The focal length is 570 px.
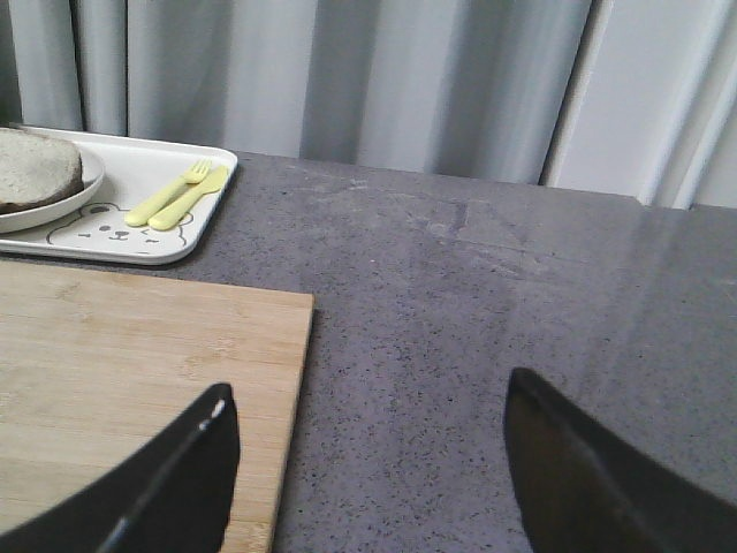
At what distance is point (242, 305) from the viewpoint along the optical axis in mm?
415

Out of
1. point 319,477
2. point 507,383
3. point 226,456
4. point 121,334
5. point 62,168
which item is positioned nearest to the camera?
point 226,456

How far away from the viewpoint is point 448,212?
0.645 meters

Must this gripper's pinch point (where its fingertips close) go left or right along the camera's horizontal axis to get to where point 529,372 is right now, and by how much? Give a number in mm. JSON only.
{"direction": "right", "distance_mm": 30}

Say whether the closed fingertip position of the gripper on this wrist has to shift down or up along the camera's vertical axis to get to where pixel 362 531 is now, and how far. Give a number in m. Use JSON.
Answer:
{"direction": "down", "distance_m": 0.105}

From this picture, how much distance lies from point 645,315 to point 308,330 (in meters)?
0.305

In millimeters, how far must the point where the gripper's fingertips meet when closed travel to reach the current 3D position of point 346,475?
221

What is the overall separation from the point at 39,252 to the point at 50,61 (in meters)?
0.339

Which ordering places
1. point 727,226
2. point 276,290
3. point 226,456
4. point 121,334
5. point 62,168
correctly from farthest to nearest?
1. point 727,226
2. point 62,168
3. point 276,290
4. point 121,334
5. point 226,456

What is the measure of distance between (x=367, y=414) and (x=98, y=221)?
0.327 m

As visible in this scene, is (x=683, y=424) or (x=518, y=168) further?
(x=518, y=168)

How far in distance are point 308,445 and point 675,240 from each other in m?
0.517

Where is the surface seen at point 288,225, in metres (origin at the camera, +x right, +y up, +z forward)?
(-0.077, 0.038, 0.571)

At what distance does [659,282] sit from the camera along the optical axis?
55.9 cm

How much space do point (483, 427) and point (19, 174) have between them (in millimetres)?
433

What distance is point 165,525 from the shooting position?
0.079 meters

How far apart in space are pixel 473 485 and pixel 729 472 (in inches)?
6.59

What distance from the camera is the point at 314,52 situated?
0.692 metres

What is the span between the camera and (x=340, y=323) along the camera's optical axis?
1.445 feet

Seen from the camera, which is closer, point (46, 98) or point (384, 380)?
point (384, 380)

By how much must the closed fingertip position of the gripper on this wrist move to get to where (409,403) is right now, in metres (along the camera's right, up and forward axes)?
(0.026, -0.060, 0.257)

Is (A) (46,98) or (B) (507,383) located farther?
(A) (46,98)

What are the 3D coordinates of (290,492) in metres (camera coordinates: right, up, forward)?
(-0.040, -0.123, 0.305)

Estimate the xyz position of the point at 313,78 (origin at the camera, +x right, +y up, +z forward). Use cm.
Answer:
(-6.4, 23.0, 71.0)

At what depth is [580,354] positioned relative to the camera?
1.455 ft

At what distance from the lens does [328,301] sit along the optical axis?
1.526 feet

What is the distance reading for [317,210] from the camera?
24.05 inches
